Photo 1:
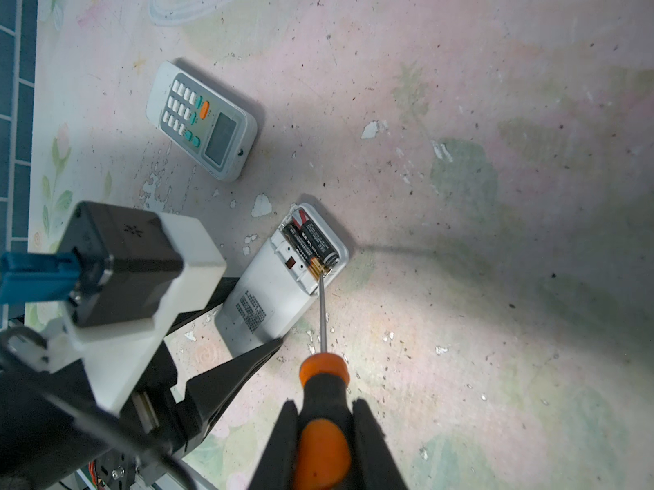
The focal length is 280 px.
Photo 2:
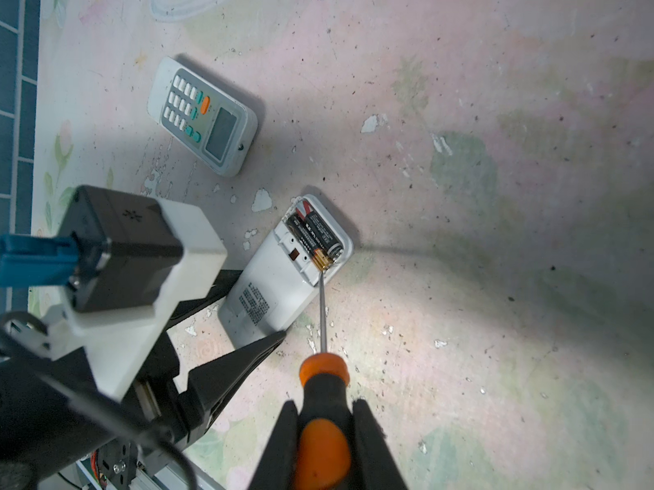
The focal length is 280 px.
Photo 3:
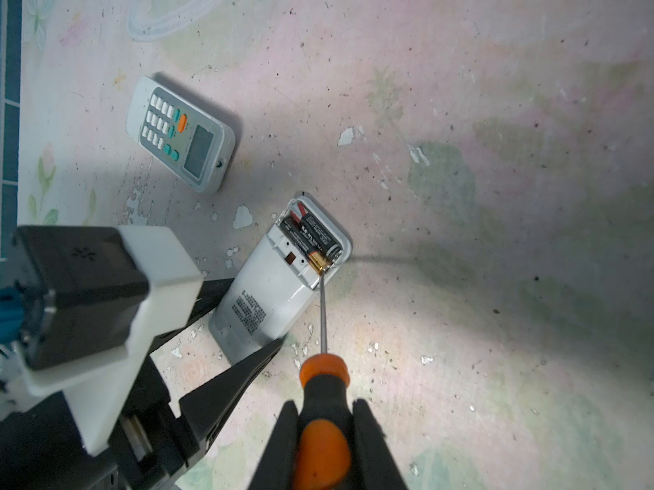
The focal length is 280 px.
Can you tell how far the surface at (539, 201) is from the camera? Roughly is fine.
14 cm.
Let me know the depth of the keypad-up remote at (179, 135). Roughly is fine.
23 cm.
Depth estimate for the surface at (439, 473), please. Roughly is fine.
15 cm.
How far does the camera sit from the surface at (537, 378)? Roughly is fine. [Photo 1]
14 cm.
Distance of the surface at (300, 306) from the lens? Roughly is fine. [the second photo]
19 cm.
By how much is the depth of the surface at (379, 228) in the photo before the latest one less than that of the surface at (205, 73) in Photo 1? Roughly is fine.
8 cm.
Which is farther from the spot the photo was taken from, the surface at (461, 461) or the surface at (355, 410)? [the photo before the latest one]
The surface at (461, 461).
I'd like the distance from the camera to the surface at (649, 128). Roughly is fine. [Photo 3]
12 cm.
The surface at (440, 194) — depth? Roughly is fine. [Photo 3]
16 cm.
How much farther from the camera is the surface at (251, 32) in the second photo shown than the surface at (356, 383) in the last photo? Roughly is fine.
6 cm.
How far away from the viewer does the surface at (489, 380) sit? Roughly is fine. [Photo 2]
15 cm.
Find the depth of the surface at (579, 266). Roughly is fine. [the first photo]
14 cm.
